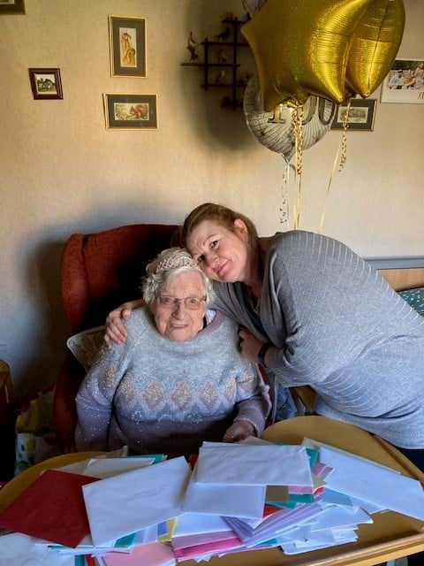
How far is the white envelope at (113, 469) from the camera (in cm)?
112.7
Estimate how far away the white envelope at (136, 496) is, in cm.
99.1
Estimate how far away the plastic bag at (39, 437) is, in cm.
197.9
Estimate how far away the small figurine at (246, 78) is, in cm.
205.9
